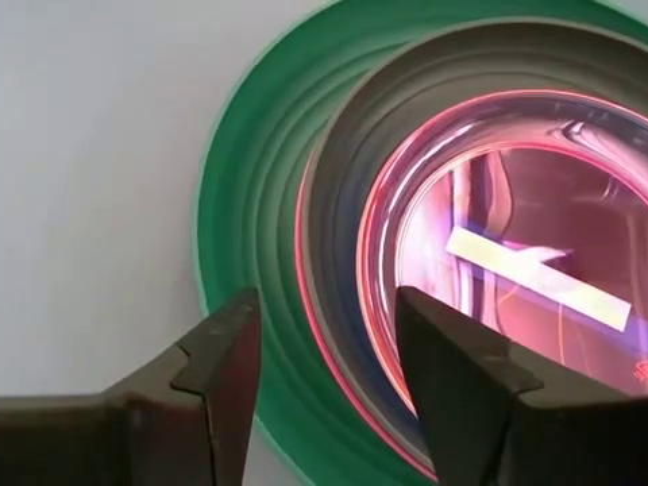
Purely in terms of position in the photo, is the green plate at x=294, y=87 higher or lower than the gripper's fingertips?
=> higher
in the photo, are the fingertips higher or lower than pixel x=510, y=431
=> higher
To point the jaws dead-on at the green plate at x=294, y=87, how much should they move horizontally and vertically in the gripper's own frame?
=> left 0.006 meters, then up 0.053 meters
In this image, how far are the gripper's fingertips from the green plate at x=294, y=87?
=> 0.132 meters
